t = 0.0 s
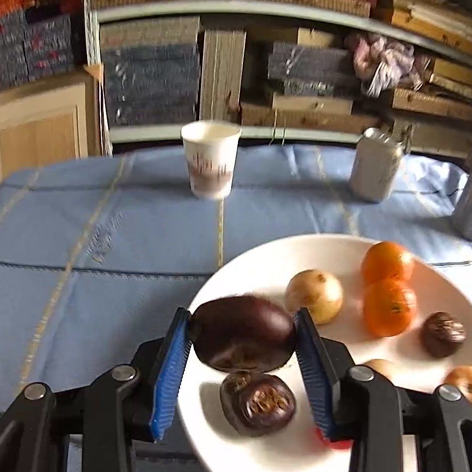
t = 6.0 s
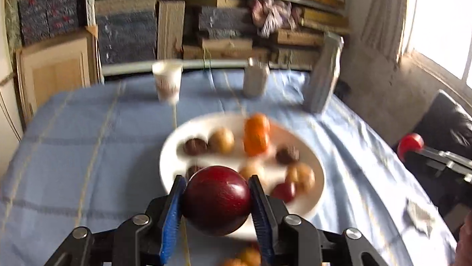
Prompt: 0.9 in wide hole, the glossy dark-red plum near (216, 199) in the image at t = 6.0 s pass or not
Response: nope

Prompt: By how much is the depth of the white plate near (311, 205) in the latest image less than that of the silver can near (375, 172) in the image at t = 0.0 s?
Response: 4.9 in

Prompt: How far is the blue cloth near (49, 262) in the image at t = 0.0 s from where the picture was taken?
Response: about 11.0 in

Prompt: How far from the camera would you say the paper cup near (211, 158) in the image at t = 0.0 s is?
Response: about 13.6 in

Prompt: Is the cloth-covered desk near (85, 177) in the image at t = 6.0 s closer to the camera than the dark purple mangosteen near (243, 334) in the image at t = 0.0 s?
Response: nope

